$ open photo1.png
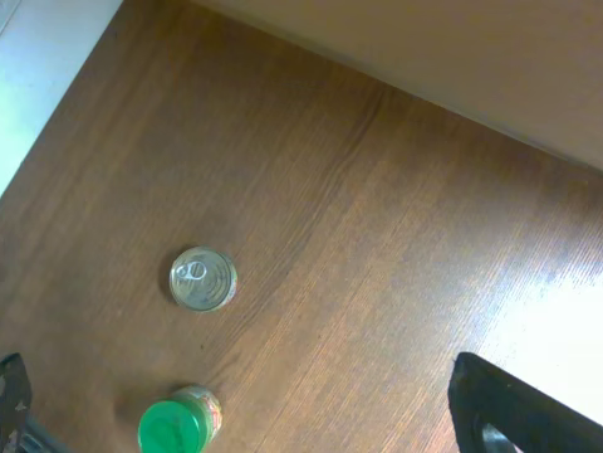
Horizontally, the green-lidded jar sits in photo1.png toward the left.
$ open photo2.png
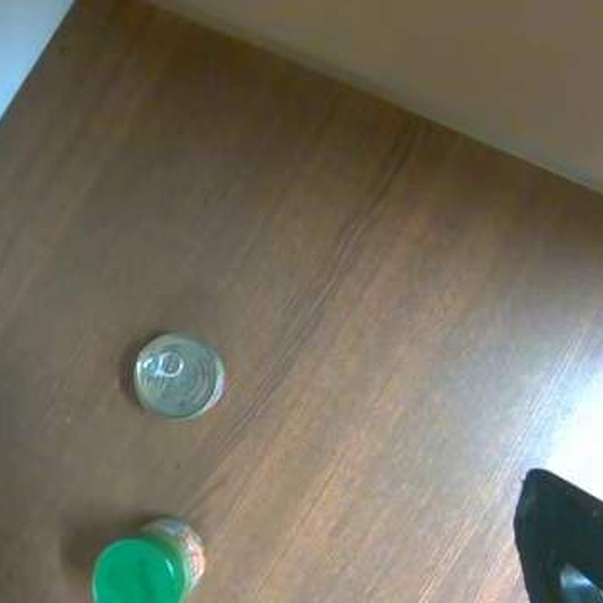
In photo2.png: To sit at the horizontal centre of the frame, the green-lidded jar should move right.
